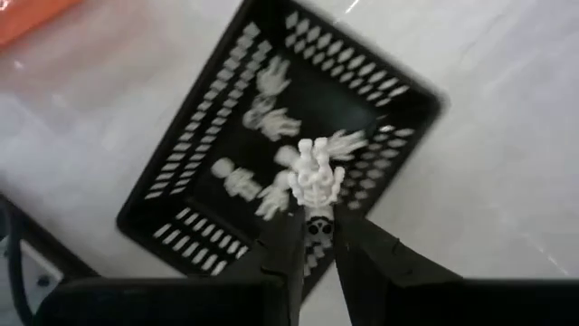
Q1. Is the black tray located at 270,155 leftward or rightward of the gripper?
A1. left

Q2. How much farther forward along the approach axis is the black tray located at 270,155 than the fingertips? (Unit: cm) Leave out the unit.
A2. 9.3

